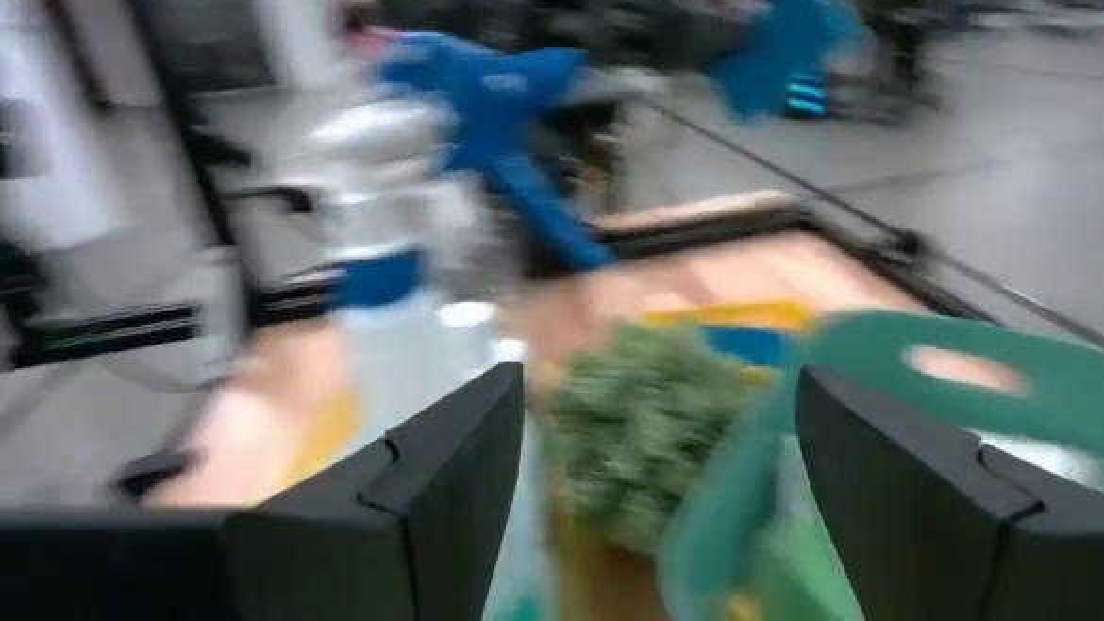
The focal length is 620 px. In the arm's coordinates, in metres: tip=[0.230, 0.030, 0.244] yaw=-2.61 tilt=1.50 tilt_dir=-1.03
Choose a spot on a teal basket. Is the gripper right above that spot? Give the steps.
Teal basket: pixel (1091, 406)
Where the gripper would land: below the picture
Error right in the picture ~ 0.249 m
Error up in the picture ~ 0.192 m
Picture right, in the arm's axes = (cos(yaw), sin(yaw)) = (cos(-2.61), sin(-2.61)) = (-0.862, -0.507)
Picture up, in the arm's axes = (-sin(yaw), cos(yaw)) = (0.507, -0.862)
Move = error right * picture right + error up * picture up = 0.249 * (-0.862, -0.507) + 0.192 * (0.507, -0.862) = (-0.117, -0.292) m
New position = tip + move = (0.230, 0.030) + (-0.117, -0.292) = (0.113, -0.262) m
Length of the move = sqrt((-0.117)**2 + (-0.292)**2) = 0.315 m
Lined up (within 0.02 m)? 0.315 >= 0.02, so no
